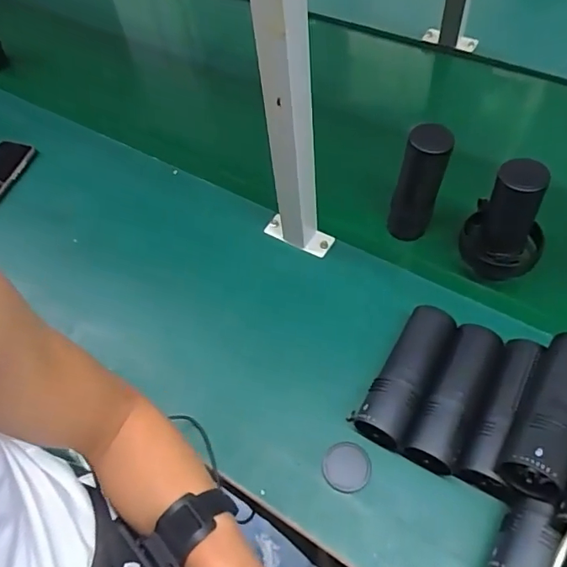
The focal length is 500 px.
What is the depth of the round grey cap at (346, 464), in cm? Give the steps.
Endpoints: (346, 441), (346, 493)
Physical size ≈ 5.7 cm
Size in the image = 493 - 441 = 52 px
Distance from the camera = focal length * physical size / size in the image = 500 * 5.7 / 52 = 54.8 cm
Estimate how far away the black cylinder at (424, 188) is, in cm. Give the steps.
Endpoints: (435, 123), (404, 240)
Physical size ≈ 16.2 cm
Size in the image = sqrt((435 - 404)^2 + (240 - 123)^2) = 121 px
Distance from the camera = focal length * physical size / size in the image = 500 * 16.2 / 121 = 66.9 cm
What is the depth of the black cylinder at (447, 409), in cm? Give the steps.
Endpoints: (487, 328), (425, 468)
Physical size ≈ 16.8 cm
Size in the image = sqrt((487 - 425)^2 + (468 - 328)^2) = 153 px
Distance from the camera = focal length * physical size / size in the image = 500 * 16.8 / 153 = 54.9 cm
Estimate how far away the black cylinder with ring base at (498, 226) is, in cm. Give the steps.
Endpoints: (506, 161), (506, 279)
Physical size ≈ 14.8 cm
Size in the image = 279 - 161 = 118 px
Distance from the camera = focal length * physical size / size in the image = 500 * 14.8 / 118 = 62.7 cm
